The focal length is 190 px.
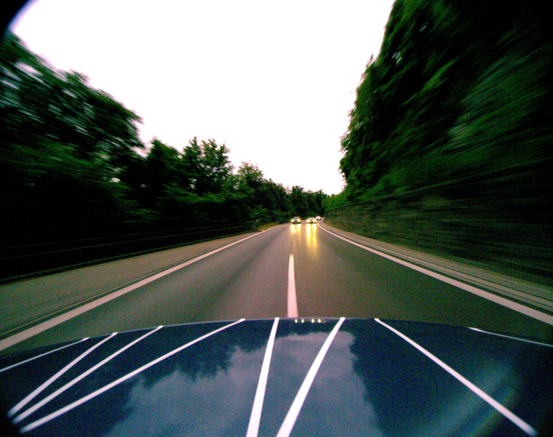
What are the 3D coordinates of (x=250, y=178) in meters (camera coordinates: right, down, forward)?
(-8.11, -12.63, 57.97)

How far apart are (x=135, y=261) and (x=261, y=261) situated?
725 cm

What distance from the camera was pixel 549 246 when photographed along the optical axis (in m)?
3.75

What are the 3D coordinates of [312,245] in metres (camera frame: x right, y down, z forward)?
(2.10, 1.47, 11.71)

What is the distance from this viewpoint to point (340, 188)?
2010 inches

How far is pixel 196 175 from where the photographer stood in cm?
3373

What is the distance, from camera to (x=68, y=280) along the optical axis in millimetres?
6975

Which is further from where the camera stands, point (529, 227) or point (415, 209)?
point (415, 209)

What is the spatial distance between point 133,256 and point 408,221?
47.0ft

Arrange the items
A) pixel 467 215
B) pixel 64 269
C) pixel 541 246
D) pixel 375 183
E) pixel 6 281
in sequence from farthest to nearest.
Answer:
pixel 375 183
pixel 64 269
pixel 6 281
pixel 467 215
pixel 541 246

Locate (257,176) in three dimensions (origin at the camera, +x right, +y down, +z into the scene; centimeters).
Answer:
(-573, -1254, 5578)

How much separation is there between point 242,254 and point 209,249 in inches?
120

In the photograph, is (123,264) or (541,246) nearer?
(541,246)

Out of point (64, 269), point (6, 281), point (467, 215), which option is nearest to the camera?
point (467, 215)

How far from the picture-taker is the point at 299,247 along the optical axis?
10936mm

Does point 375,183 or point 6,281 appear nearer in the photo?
point 6,281

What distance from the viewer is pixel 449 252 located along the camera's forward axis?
6.12 meters

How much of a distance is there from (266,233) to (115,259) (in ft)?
41.1

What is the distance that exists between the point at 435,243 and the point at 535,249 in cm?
278

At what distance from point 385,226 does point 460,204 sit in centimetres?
468

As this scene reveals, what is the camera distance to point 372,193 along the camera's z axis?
790 inches

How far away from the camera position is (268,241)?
13849 mm

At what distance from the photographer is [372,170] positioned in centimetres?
2690
